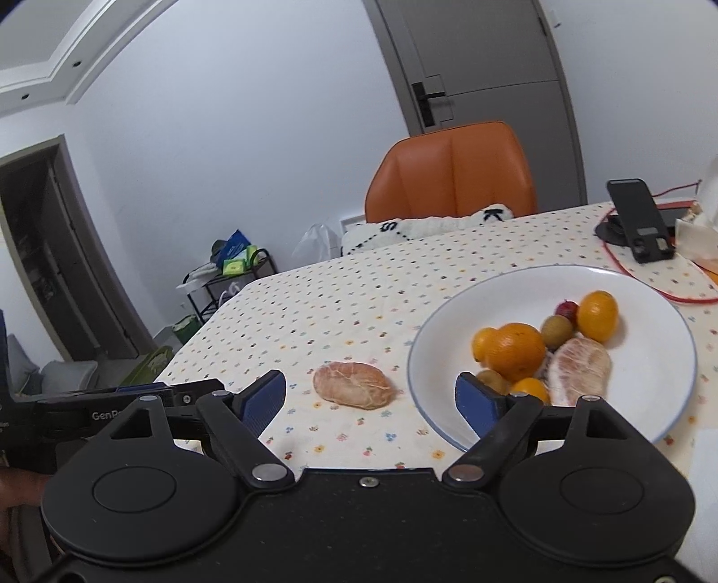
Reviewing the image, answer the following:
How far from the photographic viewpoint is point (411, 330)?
1.084ft

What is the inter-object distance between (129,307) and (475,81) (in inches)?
114.41

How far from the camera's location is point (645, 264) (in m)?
0.281

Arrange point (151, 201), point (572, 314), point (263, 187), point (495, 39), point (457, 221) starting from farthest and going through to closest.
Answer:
1. point (151, 201)
2. point (263, 187)
3. point (495, 39)
4. point (457, 221)
5. point (572, 314)

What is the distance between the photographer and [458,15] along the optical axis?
1175 mm

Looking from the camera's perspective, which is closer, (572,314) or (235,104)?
(572,314)

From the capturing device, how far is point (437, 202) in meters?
0.856

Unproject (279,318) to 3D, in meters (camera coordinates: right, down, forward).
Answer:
(-0.126, 0.030, 0.457)

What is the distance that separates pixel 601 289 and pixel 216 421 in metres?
0.285

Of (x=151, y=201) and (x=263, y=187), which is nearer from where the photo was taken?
(x=263, y=187)

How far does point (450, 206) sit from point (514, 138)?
25.7cm

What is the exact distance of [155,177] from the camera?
1.852 meters

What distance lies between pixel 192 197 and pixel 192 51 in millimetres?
975

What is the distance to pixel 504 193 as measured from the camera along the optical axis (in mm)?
688

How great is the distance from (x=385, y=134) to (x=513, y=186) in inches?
44.15

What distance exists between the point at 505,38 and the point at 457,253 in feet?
4.996

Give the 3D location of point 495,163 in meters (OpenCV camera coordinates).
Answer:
(0.292, -0.308, 0.698)

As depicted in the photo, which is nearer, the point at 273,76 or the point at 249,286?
the point at 249,286

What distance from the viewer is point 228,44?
137.6cm

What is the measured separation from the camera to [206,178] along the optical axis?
1.823 meters

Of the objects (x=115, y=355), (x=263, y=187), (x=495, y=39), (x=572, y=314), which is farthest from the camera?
(x=115, y=355)

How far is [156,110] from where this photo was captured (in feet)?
5.272

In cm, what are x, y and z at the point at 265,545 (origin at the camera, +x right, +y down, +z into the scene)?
(-1.6, 3.7, 3.8)
